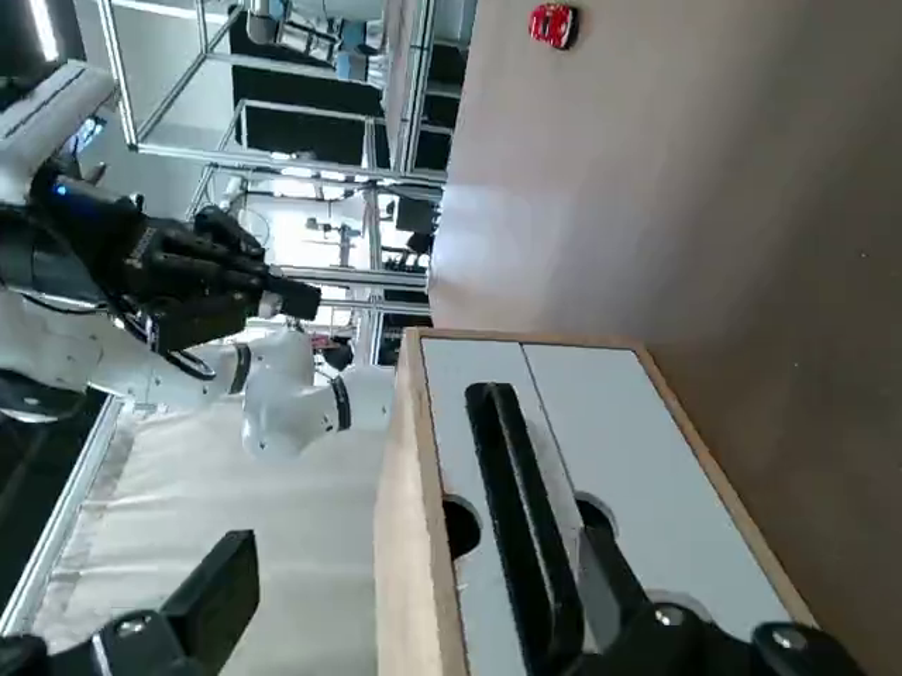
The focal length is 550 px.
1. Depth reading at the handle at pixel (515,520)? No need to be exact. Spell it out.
twelve inches
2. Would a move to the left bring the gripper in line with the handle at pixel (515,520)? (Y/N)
N
